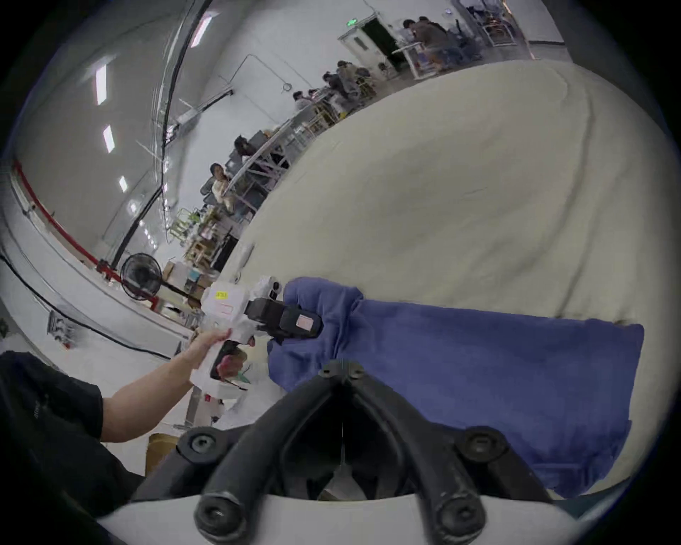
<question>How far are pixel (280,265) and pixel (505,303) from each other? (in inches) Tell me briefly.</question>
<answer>approx 19.4 inches</answer>
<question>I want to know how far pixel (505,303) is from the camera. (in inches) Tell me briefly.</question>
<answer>About 6.3 inches from the camera.</answer>
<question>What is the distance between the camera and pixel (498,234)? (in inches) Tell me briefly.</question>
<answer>Estimated at 7.7 inches.</answer>
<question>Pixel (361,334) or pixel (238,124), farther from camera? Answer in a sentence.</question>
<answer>I think pixel (238,124).</answer>
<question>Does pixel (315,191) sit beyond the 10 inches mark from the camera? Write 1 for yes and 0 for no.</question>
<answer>1</answer>
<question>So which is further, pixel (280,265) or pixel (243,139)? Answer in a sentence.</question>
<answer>Pixel (243,139) is the more distant one.</answer>
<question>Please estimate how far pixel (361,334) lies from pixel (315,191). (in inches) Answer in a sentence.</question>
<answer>I'd say 21.1 inches.</answer>
